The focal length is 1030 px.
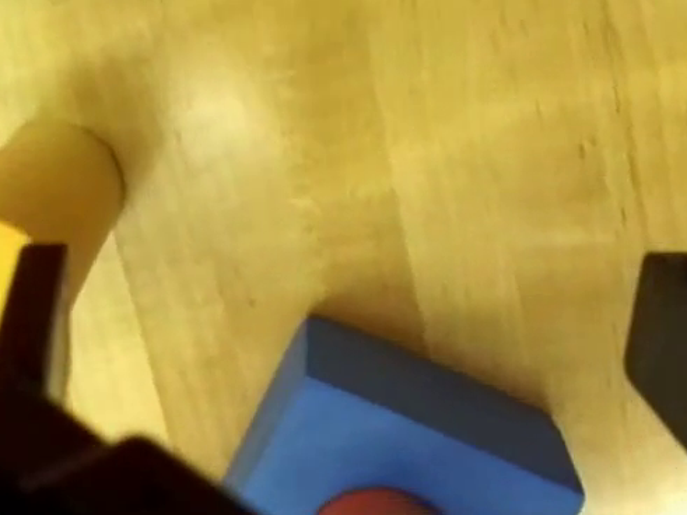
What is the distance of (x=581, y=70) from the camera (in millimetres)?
268

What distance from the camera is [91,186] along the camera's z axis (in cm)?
25.0

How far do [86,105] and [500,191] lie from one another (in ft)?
0.369

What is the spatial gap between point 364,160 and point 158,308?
0.073m

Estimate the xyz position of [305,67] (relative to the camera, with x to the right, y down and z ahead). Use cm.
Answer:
(-1.0, -4.9, 26.7)

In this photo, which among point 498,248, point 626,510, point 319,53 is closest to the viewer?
point 319,53

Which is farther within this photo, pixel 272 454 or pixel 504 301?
pixel 504 301

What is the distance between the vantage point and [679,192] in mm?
281

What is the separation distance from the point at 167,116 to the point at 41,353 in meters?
0.159

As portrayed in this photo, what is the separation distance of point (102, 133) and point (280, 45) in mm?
54

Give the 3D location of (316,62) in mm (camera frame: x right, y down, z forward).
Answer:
(-7, -51, 266)

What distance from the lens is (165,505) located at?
8.8 centimetres

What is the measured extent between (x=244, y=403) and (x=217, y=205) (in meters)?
0.062

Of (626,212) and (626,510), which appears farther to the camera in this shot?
(626,510)

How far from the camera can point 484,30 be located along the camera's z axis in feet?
0.866

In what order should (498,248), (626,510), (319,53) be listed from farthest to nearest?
(626,510), (498,248), (319,53)

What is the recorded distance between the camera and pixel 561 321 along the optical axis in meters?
0.294

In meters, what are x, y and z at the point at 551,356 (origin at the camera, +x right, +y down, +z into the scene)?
(0.055, 0.026, 0.298)

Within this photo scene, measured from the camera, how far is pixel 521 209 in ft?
0.925

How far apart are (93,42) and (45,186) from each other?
2.10 inches

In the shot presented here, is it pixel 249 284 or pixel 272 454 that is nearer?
pixel 272 454

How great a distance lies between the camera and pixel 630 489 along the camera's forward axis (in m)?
0.313

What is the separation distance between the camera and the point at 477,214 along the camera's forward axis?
11.12 inches
